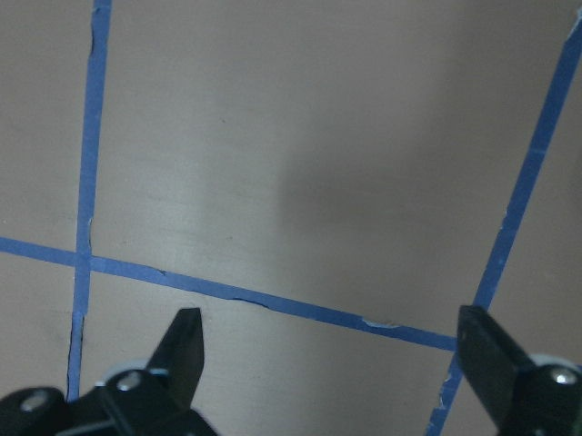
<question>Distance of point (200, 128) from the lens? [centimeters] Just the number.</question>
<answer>23.6</answer>
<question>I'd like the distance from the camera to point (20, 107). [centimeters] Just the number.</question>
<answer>24.1</answer>
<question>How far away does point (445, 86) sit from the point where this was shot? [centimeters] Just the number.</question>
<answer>22.0</answer>
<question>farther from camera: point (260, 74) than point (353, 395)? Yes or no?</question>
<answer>no</answer>
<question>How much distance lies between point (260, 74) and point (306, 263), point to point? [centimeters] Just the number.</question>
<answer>11.0</answer>
